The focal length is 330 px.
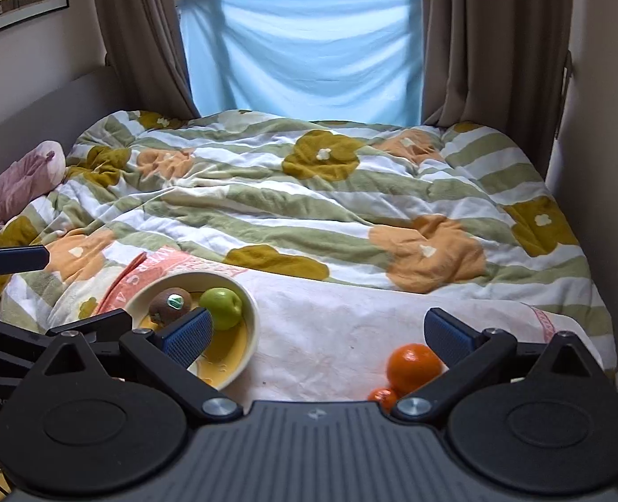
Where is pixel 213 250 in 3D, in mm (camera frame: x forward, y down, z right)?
(807, 0, -237)

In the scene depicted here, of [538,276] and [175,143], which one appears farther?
[175,143]

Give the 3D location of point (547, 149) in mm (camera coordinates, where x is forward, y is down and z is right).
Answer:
(1085, -413, 1006)

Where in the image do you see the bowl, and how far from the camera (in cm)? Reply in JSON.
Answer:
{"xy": [252, 315], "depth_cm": 38.9}

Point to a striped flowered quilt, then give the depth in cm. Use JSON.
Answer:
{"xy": [311, 190], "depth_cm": 92.9}

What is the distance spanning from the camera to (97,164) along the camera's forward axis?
3.438 feet

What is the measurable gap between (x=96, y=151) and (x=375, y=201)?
1.085 m

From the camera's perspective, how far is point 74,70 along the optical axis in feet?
3.719

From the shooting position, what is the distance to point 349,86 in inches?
54.12

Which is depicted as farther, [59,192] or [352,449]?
[59,192]

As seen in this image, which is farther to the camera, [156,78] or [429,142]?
[156,78]

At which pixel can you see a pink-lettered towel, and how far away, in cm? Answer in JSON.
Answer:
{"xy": [142, 275], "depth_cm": 48.4}

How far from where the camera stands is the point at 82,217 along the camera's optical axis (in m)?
0.887

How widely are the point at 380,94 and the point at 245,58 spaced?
2.184ft

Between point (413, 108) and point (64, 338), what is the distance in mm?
1561

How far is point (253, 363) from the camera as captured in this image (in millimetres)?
374

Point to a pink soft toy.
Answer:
[22,181]

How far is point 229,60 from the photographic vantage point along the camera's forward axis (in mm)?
1400

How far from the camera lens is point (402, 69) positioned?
126.6cm

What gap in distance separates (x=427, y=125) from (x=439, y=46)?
0.342 m

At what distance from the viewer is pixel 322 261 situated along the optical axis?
74.0 centimetres
